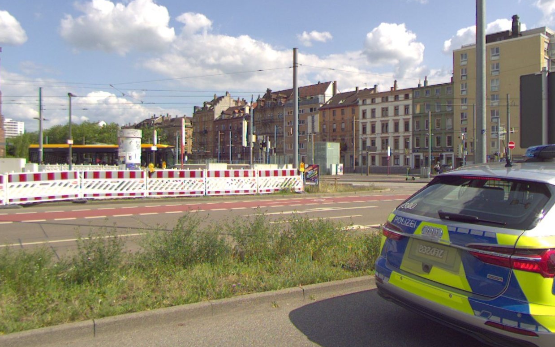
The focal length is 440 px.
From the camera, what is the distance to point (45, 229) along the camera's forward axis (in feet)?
31.3

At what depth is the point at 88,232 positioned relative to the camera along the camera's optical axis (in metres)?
9.20

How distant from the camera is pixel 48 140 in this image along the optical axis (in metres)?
38.2

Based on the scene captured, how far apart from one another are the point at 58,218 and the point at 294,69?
14.7 m

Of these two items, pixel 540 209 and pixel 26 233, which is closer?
pixel 540 209

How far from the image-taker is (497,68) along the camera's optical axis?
249ft

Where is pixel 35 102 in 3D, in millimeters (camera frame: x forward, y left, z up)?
(35563, 18950, 5410)

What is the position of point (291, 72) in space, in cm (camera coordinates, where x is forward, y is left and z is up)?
(2279, -74, 509)

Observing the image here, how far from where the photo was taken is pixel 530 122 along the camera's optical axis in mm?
9384

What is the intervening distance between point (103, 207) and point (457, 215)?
11.8 meters

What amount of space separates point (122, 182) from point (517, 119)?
57.0ft

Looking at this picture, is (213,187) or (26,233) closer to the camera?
(26,233)

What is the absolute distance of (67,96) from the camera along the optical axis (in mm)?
22947

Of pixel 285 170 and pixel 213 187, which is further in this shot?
pixel 285 170

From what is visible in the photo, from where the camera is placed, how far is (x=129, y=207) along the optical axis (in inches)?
528

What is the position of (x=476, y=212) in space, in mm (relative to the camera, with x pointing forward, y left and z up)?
(3489, -1608, -304)

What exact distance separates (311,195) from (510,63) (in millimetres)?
72225

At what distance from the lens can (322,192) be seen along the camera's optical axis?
1858 cm

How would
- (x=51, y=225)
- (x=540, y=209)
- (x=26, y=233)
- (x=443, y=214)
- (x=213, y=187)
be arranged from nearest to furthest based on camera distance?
(x=540, y=209) < (x=443, y=214) < (x=26, y=233) < (x=51, y=225) < (x=213, y=187)

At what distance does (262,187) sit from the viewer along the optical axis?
18.2 metres

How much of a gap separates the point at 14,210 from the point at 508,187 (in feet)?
42.2

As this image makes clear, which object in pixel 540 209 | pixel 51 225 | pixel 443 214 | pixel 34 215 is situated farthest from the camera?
pixel 34 215

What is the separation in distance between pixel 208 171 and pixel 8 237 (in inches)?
356
